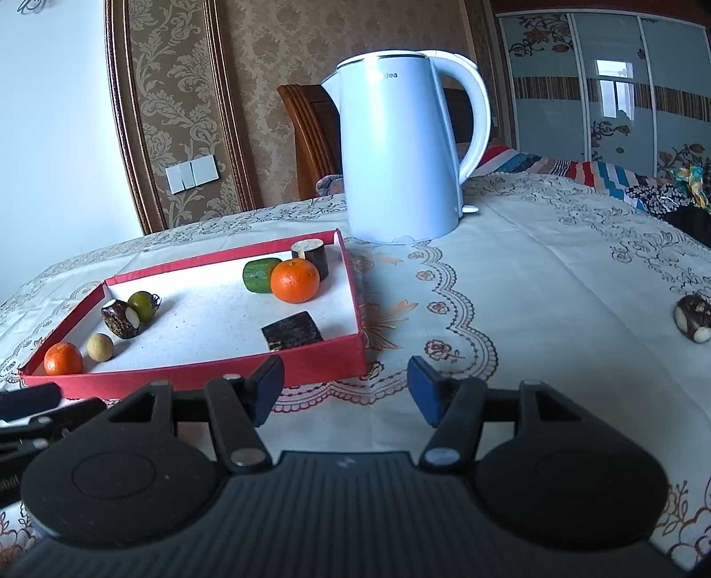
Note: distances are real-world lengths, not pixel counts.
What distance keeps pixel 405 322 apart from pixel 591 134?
3546mm

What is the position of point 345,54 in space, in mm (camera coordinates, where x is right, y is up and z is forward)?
(4, 1104, 1345)

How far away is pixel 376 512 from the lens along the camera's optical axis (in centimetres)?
4.3

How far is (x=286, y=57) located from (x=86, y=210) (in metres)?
0.989

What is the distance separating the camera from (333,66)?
4.330 feet

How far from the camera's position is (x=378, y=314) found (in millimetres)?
266

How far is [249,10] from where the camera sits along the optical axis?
0.972 meters

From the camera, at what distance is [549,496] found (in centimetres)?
3.9

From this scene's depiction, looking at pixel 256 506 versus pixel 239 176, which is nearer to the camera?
pixel 256 506

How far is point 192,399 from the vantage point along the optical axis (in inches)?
3.29

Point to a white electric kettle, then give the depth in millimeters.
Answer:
(400, 154), 365 millimeters

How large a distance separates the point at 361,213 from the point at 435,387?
33.8 centimetres

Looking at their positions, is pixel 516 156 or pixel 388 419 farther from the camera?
pixel 516 156

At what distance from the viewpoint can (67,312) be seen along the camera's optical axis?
38.2cm

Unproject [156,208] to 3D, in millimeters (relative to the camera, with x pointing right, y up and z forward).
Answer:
(-610, 235, 936)

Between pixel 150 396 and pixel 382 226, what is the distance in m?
0.353

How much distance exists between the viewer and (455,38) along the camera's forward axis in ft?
6.329

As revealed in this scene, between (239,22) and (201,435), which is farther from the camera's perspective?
(239,22)
